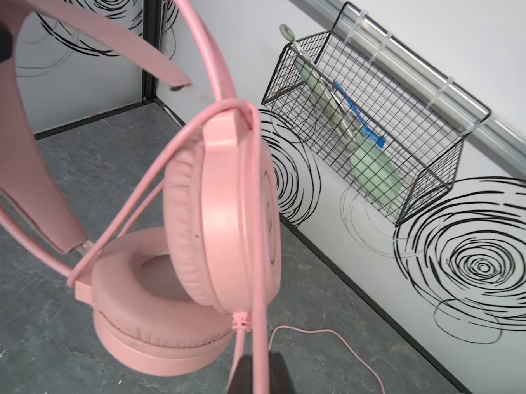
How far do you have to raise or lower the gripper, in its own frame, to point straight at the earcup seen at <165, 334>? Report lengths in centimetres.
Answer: Down by 5.1 cm.
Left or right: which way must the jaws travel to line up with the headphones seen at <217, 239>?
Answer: Left.
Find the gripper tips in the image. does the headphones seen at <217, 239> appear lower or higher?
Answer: Higher.
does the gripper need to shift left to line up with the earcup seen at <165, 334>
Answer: Yep.
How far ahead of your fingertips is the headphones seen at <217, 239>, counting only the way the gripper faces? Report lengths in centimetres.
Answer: 4.0 cm.
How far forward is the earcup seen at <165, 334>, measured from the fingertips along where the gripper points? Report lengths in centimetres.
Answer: 5.8 cm.
